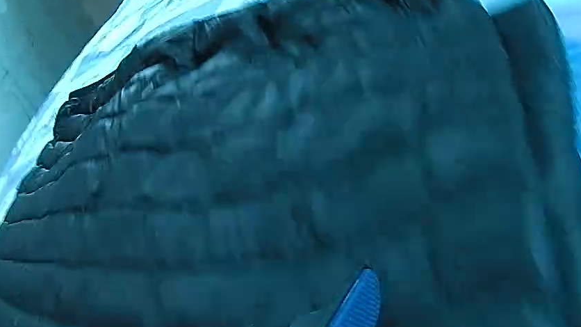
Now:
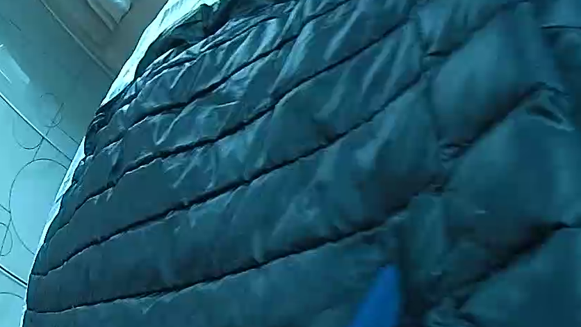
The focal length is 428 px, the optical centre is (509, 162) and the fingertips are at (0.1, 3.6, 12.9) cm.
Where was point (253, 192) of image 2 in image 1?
[243, 276]
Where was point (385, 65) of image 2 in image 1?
[386, 188]
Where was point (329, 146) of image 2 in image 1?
[323, 254]
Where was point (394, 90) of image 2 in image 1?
[395, 221]
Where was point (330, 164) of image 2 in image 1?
[324, 273]
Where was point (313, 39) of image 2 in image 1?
[313, 129]
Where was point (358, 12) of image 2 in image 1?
[361, 112]
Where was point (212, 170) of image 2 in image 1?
[201, 238]
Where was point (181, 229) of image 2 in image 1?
[166, 289]
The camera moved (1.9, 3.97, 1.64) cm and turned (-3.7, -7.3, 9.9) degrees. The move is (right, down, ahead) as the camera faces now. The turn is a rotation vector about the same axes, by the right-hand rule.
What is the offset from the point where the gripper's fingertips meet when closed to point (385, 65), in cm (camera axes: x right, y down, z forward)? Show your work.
In image 1: (386, 188)
Lens distortion: small
Without the rotation = (386, 188) rotated by (3.7, 7.3, -9.9) degrees = (447, 176)
Disparity in y = 176 − 65 = 111 px
Pixels from centre = 176 − 162 = 14 px
Depth = (focal length × move down − pixels from centre × move ahead) ÷ disparity = (428 × 3.97 − 14 × 1.64) ÷ 111 = (1699.16 − 22.96) ÷ 111 = 1676.2 ÷ 111 = 15.1 cm
Right of the camera ≈ -4.6 cm
Down from the camera ≈ -3.6 cm
From the fingertips = (right, down, depth) − fingertips = (-4.6, -3.6, 15.1) − (0.1, 3.6, 12.9) = (-4.7, -7.2, 2.2) cm
Between the fingers? no
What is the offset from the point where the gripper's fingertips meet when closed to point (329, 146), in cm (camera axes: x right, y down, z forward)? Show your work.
In image 1: (323, 254)
Lens distortion: too large to triangulate
Estimated depth ≈ 14.7 cm
Right of the camera ≈ -6.6 cm
Down from the camera ≈ -0.6 cm
From the fingertips = (right, down, depth) − fingertips = (-6.6, -0.6, 14.7) − (0.1, 3.6, 12.9) = (-6.7, -4.2, 1.8) cm
Between the fingers? no
